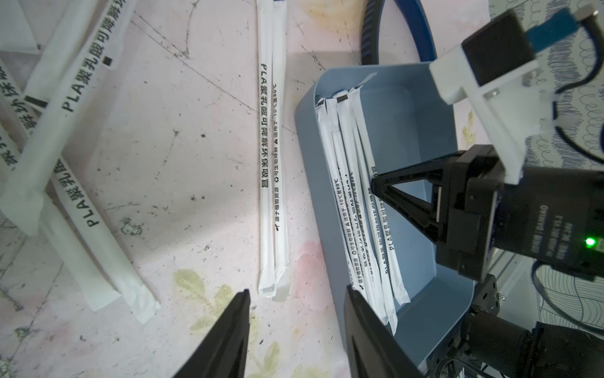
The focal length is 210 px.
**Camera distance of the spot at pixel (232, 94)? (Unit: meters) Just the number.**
0.161

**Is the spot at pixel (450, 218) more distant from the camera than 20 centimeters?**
no

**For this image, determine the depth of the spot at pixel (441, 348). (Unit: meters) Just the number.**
0.293

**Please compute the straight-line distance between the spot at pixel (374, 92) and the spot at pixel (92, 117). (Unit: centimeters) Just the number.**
23.7

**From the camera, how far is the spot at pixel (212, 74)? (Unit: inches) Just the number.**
6.1

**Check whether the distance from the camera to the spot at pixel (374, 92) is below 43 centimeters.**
yes

